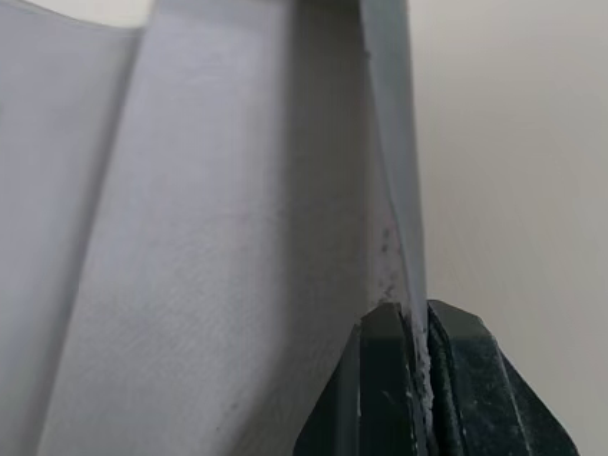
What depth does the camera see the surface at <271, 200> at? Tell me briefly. It's about 11.8cm away.
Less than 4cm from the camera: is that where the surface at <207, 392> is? No.
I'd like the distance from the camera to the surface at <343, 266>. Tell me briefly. Maybe 11.1cm.
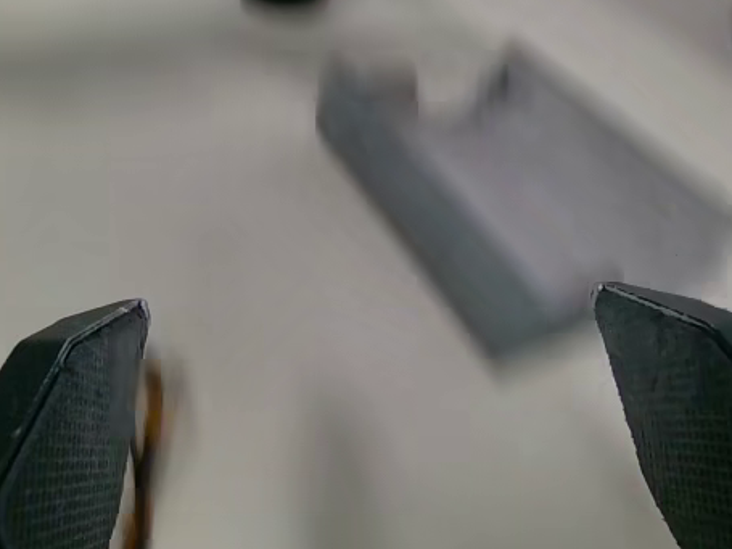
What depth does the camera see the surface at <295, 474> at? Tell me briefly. It's about 18.4cm away.
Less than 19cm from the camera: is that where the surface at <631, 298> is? Yes.
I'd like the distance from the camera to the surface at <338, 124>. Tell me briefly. Maybe 28.4cm.
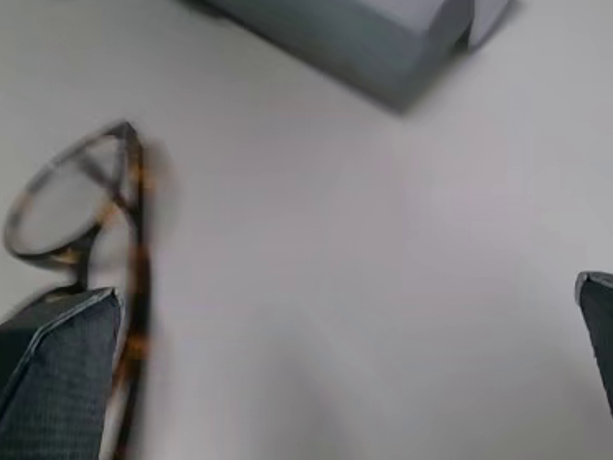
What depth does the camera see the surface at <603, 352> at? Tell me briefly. It's about 9.4cm away.
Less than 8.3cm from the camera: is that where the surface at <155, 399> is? No.
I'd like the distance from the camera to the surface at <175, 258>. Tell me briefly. Maybe 21.4cm.
